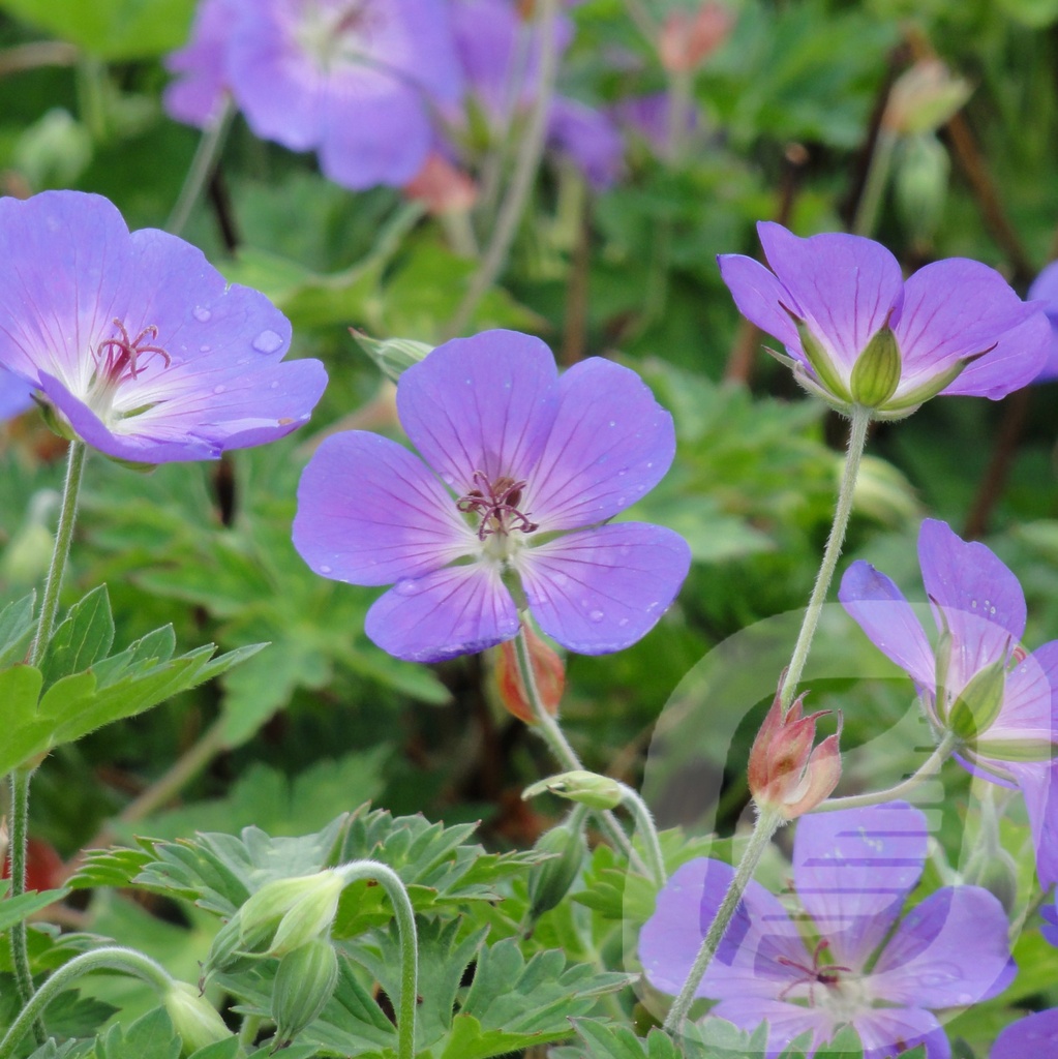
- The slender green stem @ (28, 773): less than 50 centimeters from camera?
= yes
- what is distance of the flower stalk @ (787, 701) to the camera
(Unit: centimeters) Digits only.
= 26.5
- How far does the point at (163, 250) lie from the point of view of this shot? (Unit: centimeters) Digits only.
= 29.0
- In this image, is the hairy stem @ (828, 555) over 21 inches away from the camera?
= no
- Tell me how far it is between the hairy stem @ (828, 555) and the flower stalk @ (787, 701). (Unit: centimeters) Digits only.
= 2.0
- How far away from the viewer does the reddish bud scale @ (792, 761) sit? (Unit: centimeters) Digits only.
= 25.8
